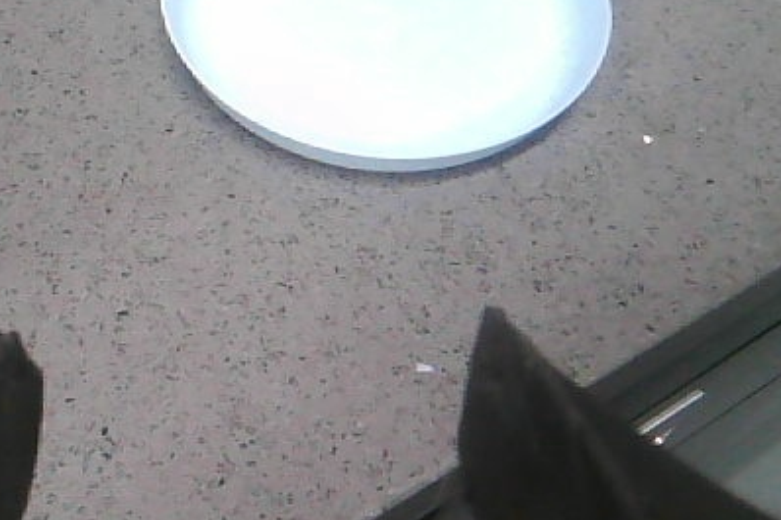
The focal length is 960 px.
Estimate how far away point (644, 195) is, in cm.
34.9
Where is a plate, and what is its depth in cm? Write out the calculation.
Location: (383, 10)
Endpoints: (163, 12), (611, 12)
Apparent size = 611 - 163 = 448 px
Physical size ~ 17.9 cm
Distance = focal length * physical size / apparent size = 960 * 17.9 / 448 = 38.4 cm
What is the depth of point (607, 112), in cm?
37.2
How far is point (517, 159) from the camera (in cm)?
35.8
